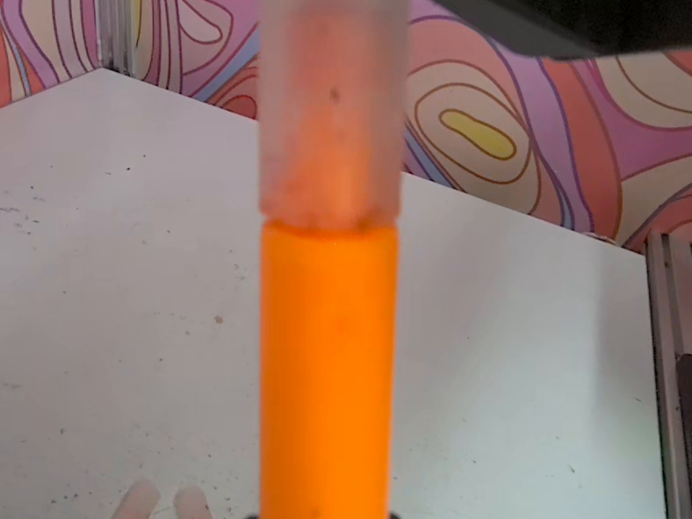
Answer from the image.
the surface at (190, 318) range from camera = 17.6in
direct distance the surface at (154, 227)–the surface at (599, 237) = 19.1in
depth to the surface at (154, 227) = 20.6in
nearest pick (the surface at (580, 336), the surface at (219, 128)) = The surface at (580, 336)
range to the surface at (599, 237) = 26.9in
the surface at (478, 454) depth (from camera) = 15.8in
